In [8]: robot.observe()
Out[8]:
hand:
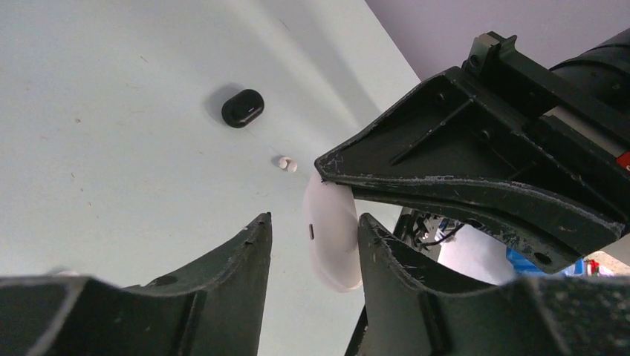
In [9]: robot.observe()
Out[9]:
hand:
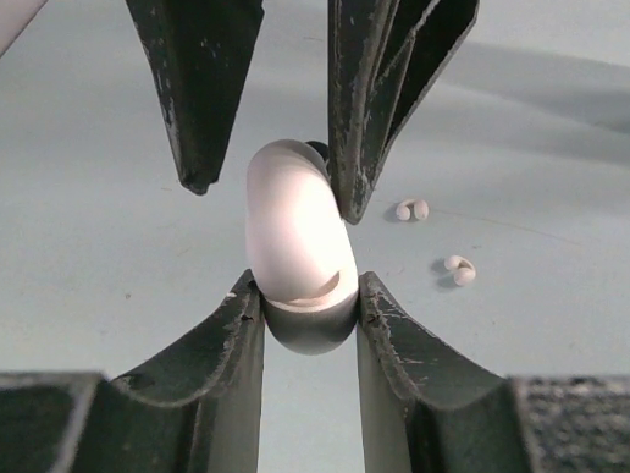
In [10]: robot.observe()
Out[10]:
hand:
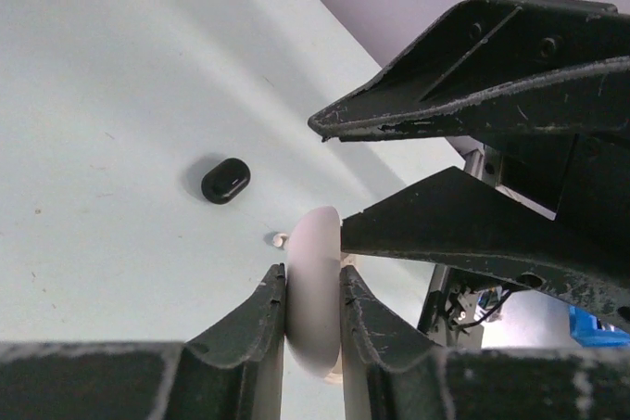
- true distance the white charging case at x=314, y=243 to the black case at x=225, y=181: 33.2 centimeters
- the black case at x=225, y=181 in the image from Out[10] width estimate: 3.8 centimeters
